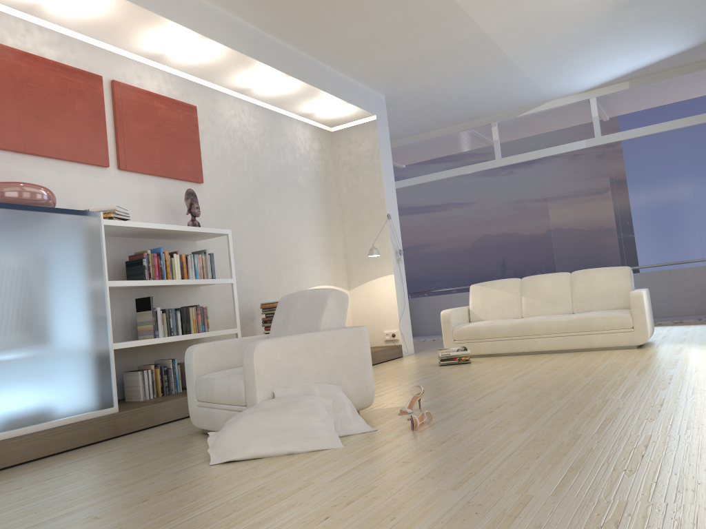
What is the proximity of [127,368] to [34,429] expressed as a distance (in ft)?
4.74

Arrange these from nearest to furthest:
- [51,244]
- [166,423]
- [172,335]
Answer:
1. [51,244]
2. [166,423]
3. [172,335]

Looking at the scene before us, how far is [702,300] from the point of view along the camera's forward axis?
8505 mm

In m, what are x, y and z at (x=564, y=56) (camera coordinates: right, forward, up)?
(2.68, 7.76, 2.64)

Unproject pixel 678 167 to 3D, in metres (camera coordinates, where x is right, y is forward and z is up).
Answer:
(4.62, 8.67, 1.38)

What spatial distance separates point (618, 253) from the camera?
9.06 m

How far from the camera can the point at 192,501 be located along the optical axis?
96.0 inches

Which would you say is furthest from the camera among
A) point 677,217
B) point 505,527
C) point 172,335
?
point 677,217

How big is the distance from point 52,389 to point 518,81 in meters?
7.11

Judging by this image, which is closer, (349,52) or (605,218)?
(349,52)

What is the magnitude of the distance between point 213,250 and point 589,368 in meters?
3.69

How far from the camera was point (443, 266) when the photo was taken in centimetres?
1480

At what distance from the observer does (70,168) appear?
4894 mm

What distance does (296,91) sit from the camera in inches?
275

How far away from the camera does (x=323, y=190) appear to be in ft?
26.7

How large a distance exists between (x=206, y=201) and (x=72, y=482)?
11.9 feet

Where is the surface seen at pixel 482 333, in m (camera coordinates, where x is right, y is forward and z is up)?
(1.45, 6.82, -0.77)

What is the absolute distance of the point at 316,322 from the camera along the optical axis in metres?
3.91

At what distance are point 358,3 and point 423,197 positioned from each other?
30.3 feet

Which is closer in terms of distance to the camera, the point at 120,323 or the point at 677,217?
the point at 120,323

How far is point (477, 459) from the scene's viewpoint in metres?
2.62

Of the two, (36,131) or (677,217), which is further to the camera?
(677,217)

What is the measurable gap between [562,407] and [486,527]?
1882mm
